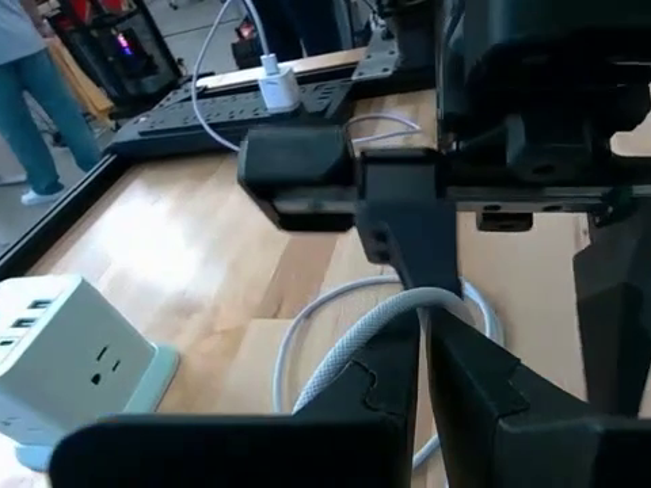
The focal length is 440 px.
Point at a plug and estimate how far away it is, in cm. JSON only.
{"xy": [277, 82], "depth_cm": 43.9}
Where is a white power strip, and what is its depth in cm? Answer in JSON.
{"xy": [54, 366], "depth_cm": 21.7}
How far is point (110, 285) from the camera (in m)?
0.37
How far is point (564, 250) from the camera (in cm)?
28.5
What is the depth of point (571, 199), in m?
0.14
